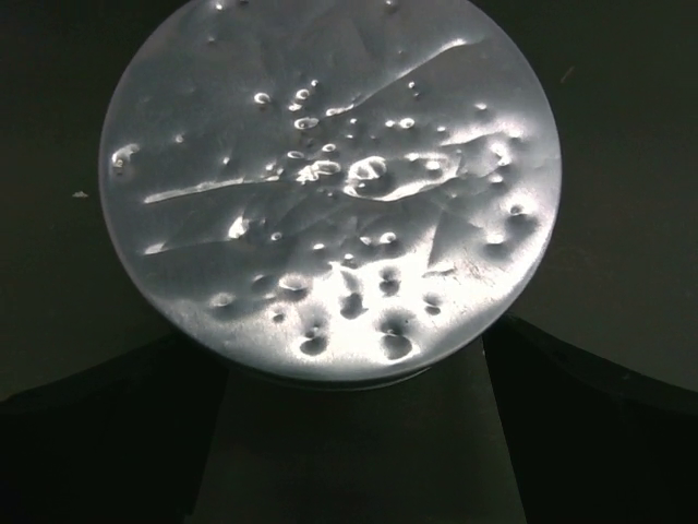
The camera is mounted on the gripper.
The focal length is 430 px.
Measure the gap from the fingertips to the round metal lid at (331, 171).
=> 7.5 cm
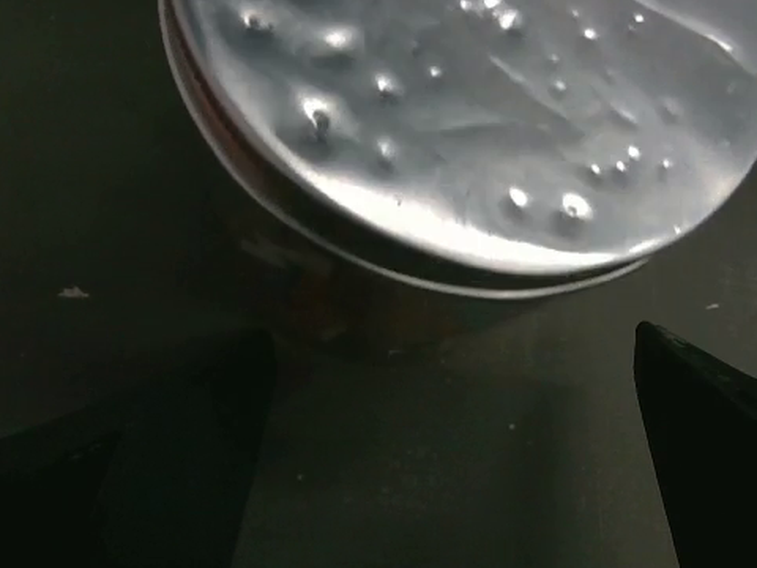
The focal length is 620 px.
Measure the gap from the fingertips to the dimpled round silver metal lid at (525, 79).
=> 8.6 cm
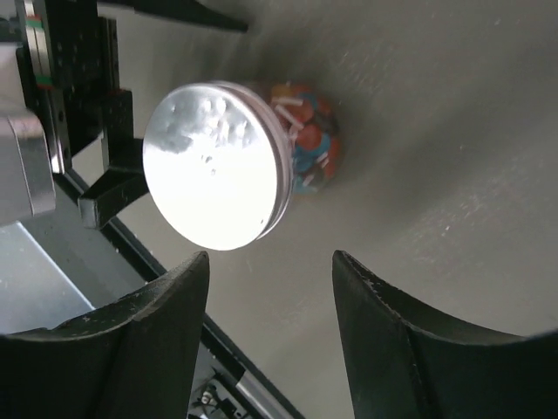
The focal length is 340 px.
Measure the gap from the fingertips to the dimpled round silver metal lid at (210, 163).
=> 5.8 cm
